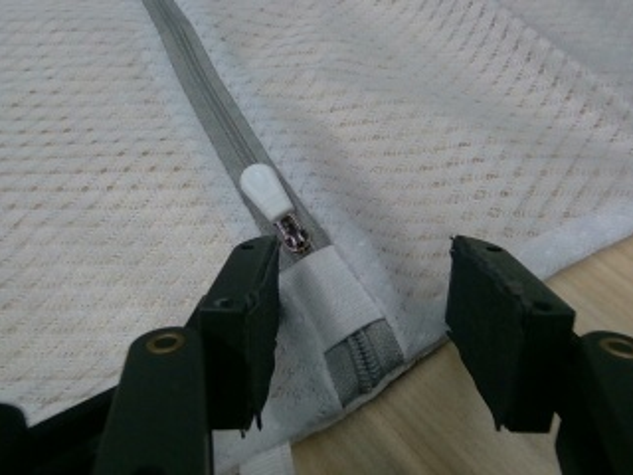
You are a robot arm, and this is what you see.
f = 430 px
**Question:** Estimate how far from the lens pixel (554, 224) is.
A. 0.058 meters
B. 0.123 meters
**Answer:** B. 0.123 meters

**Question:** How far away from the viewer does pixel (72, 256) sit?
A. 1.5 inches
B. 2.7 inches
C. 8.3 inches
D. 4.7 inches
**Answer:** D. 4.7 inches

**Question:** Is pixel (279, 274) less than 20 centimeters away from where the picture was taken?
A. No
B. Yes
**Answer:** B. Yes

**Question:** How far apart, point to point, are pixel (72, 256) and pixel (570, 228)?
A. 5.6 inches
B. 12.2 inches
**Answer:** A. 5.6 inches

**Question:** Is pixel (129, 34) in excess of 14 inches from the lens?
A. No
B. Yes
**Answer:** A. No

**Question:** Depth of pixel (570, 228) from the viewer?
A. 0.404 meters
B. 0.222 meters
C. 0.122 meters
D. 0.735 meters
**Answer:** C. 0.122 meters

